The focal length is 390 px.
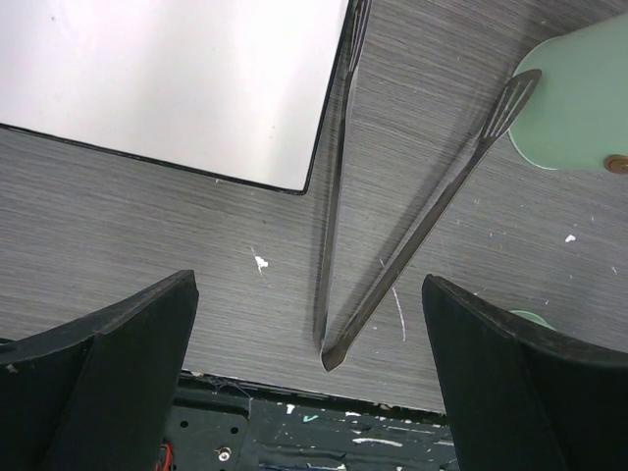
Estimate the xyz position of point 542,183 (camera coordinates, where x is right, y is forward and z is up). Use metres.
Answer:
(0.197, 0.331, 0.047)

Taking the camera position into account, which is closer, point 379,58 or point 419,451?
point 379,58

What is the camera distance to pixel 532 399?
75mm

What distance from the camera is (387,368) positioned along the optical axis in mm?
338

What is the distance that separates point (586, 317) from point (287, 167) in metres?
0.330

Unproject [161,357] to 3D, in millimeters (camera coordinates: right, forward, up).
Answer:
(-46, 114, -36)

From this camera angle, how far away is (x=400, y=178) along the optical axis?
304 mm

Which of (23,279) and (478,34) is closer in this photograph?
(23,279)

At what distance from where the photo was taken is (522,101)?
0.934ft

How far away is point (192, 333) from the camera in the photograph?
0.296 metres

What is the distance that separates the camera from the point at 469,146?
0.310 m

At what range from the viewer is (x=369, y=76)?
0.927ft

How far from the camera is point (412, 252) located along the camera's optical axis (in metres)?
0.319

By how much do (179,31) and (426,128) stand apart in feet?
0.616

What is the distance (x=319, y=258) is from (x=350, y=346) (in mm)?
81

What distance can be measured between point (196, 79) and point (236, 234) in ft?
0.356

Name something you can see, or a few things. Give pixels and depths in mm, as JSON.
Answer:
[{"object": "lunch box", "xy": [579, 98], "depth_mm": 244}, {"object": "table", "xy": [147, 226], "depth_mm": 274}, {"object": "black rail", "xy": [324, 432], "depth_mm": 338}, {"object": "white board", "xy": [177, 78], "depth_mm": 245}]

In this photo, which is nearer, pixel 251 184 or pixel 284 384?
pixel 251 184
